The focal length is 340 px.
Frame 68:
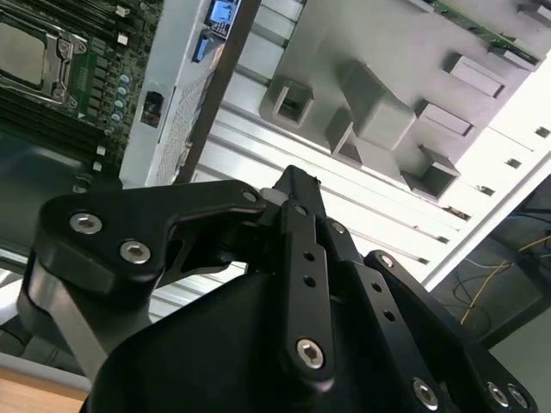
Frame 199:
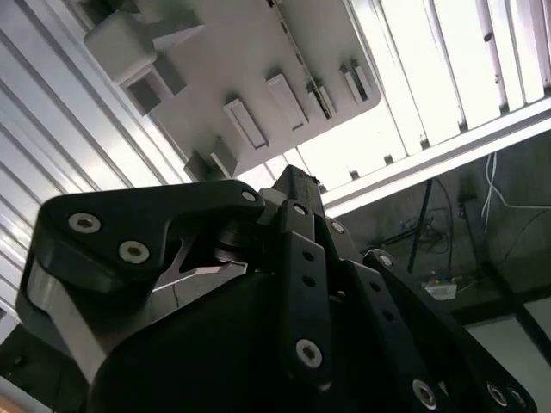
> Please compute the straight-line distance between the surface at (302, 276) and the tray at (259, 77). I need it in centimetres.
27.5 centimetres
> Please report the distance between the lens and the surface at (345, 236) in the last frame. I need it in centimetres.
12.9 centimetres
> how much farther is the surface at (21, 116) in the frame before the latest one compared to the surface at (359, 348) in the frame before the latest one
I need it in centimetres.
26.2 centimetres
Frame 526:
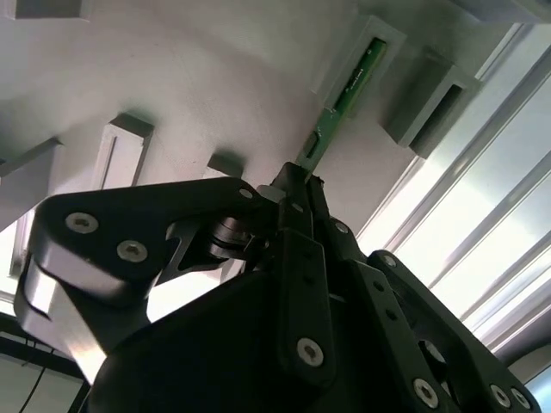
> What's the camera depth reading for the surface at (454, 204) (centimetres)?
18.8 centimetres
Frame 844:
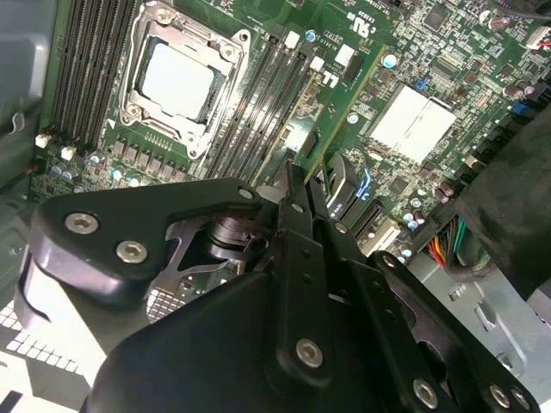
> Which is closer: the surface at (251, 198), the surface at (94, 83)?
The surface at (251, 198)
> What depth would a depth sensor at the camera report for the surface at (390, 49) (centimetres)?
22.3 centimetres
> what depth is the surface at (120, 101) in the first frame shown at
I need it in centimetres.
32.7 centimetres
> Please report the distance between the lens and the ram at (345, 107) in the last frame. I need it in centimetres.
24.3 centimetres
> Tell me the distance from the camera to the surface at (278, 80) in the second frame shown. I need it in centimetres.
31.5 centimetres
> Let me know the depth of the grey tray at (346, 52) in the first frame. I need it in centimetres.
31.5 centimetres
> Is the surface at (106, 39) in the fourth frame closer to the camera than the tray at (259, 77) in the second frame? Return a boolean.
True
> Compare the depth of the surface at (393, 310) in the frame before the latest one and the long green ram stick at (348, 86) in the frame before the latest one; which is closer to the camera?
The surface at (393, 310) in the frame before the latest one
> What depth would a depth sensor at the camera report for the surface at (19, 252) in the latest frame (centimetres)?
24.7 centimetres
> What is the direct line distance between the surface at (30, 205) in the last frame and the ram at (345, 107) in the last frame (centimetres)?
28.3 centimetres
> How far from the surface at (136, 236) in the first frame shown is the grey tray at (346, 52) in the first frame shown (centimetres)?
29.5 centimetres
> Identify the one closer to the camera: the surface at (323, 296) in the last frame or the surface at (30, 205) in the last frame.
The surface at (323, 296) in the last frame
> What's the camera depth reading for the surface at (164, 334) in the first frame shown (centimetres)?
6.4 centimetres
